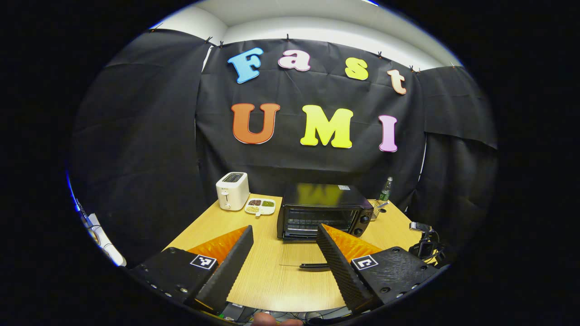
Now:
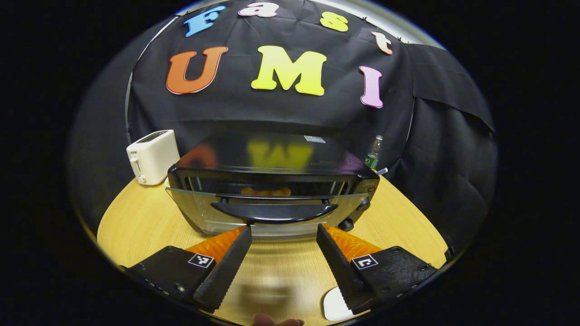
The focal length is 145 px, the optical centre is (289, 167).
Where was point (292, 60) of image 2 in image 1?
[328, 119]
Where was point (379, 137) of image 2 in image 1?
[389, 179]
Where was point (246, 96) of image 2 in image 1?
[297, 150]
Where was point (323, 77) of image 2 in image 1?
[351, 132]
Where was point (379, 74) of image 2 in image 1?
[394, 120]
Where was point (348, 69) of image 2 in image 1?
[369, 120]
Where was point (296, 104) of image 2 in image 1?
[332, 156]
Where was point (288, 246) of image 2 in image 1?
hidden
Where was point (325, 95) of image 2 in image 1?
[352, 147]
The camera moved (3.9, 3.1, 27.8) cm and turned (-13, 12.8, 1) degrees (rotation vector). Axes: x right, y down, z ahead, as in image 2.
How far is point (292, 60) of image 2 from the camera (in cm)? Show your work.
Same point in image 1: (328, 119)
Lens distortion: too large to triangulate
Estimated depth ≈ 47.2 cm
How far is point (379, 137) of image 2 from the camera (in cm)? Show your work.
Same point in image 1: (389, 179)
Lens distortion: too large to triangulate
Estimated depth ≈ 46.7 cm
